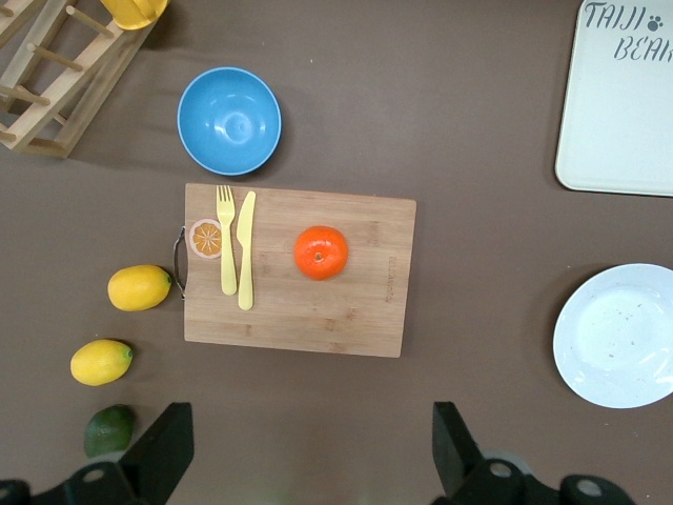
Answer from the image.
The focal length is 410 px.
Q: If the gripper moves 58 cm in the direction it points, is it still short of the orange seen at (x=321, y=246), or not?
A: No
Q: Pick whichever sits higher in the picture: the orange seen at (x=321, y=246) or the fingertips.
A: The orange seen at (x=321, y=246)
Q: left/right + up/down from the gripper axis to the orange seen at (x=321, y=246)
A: Left: 1.5 cm, up: 4.3 cm
